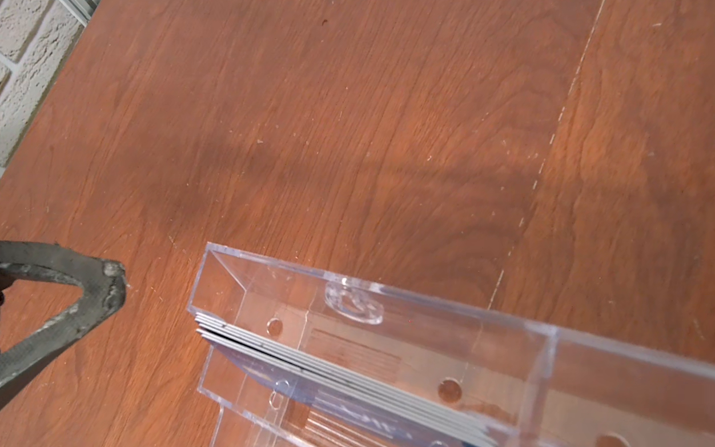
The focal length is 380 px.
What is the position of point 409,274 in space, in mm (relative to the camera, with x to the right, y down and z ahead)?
(24, 24, 205)

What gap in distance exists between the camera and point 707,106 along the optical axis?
20.4 cm

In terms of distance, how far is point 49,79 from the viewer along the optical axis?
46.2 centimetres

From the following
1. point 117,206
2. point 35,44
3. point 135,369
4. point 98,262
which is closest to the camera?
point 98,262

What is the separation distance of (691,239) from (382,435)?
0.140 metres

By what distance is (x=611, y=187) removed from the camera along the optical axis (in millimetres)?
199

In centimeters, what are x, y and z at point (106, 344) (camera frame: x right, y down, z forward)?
(-18.1, 8.1, 24.0)

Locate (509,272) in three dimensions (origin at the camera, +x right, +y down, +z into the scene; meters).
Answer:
(0.065, 0.022, 0.194)

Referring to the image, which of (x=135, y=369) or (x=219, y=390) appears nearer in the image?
(x=219, y=390)

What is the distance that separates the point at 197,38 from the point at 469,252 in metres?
0.301

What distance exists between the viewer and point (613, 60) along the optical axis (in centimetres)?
22.4

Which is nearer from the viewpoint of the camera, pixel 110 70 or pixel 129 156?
pixel 129 156

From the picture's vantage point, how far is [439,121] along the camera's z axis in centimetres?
23.7

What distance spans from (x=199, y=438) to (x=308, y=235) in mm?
127

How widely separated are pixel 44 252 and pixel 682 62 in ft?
0.906

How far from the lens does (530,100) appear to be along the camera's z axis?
0.227 metres

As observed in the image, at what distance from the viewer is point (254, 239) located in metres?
0.239

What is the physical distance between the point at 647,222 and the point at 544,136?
2.17 inches

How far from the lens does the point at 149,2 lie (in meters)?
0.403

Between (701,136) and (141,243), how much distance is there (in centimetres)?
31.0

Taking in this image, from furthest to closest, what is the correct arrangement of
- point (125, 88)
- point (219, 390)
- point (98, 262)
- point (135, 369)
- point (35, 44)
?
point (35, 44) → point (125, 88) → point (135, 369) → point (219, 390) → point (98, 262)

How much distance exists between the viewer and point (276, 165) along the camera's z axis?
0.259 metres

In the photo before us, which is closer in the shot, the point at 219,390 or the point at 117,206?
the point at 219,390
